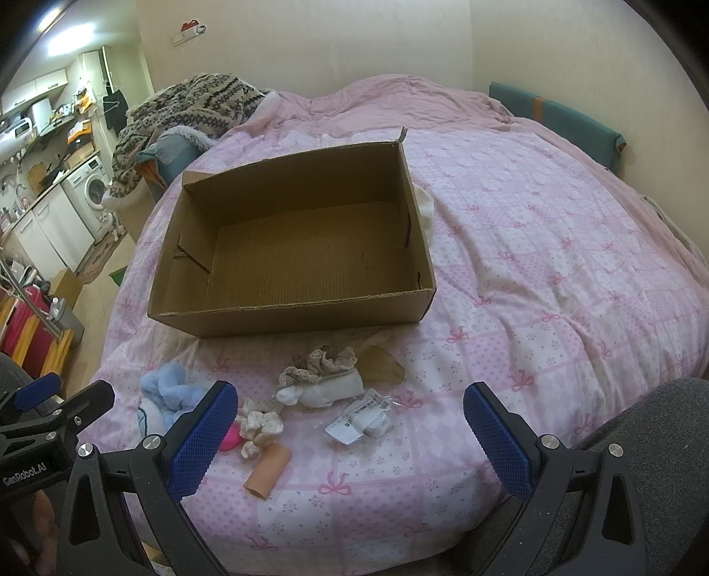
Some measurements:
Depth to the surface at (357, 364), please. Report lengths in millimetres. 257 mm or so.
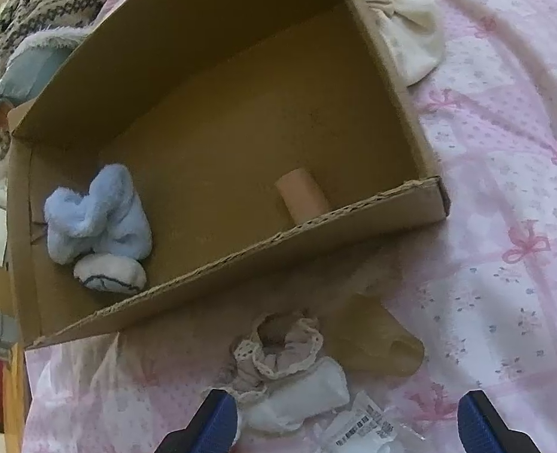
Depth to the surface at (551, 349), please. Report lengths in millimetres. 115 mm or so.
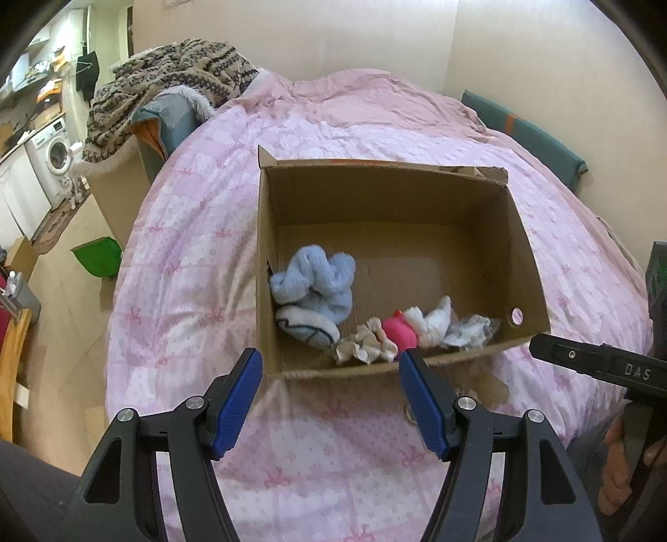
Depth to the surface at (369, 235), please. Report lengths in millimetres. 319 mm or so.
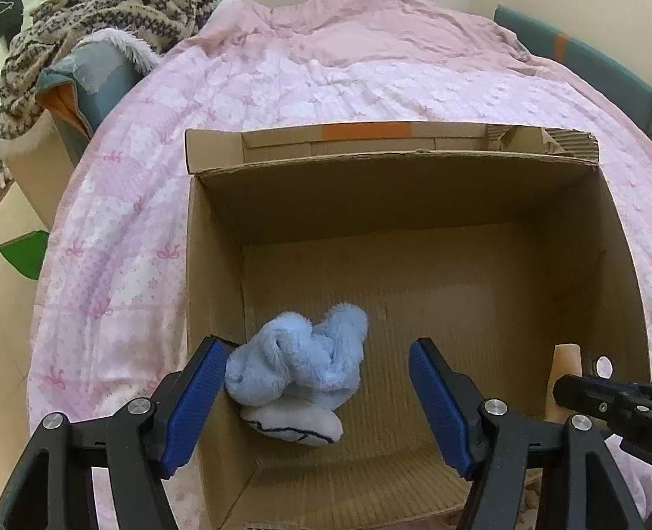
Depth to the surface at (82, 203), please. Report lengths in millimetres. 280 mm or so.
